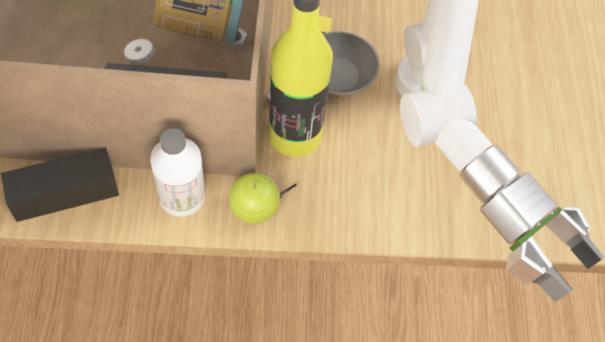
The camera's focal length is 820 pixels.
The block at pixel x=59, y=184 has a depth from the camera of 41.6 inches.
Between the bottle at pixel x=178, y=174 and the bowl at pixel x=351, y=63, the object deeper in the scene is the bowl.
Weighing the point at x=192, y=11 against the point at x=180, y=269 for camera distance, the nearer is the point at x=192, y=11.
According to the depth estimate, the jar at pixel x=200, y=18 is 45.8 inches from the camera.
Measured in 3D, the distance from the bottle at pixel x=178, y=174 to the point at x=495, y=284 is 49.1 inches.
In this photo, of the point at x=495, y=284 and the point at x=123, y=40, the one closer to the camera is the point at x=123, y=40.
